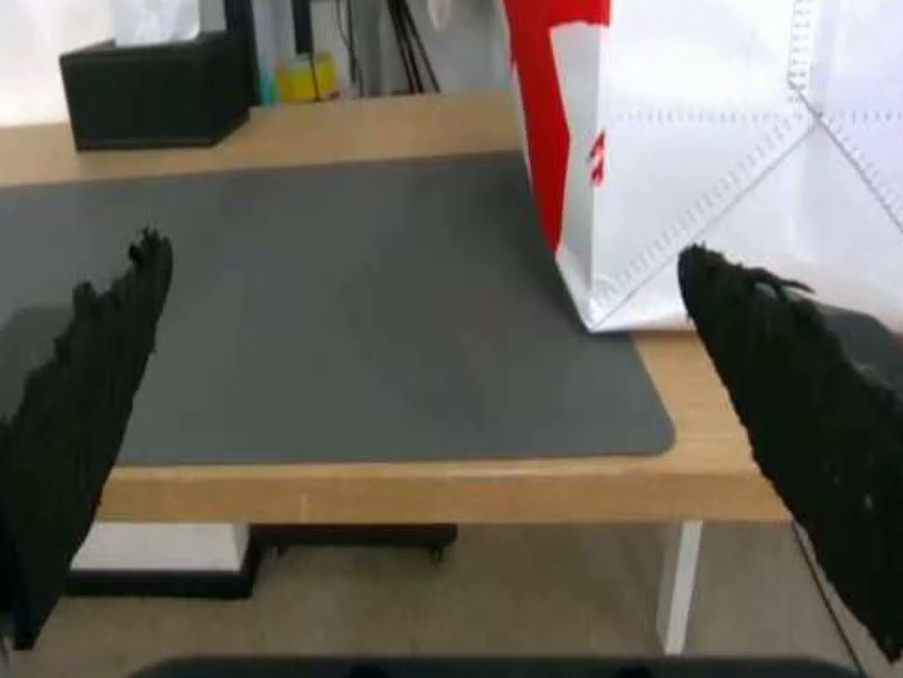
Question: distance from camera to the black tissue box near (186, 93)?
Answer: approximately 75.0 cm

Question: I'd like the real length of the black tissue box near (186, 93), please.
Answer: approximately 23.8 cm

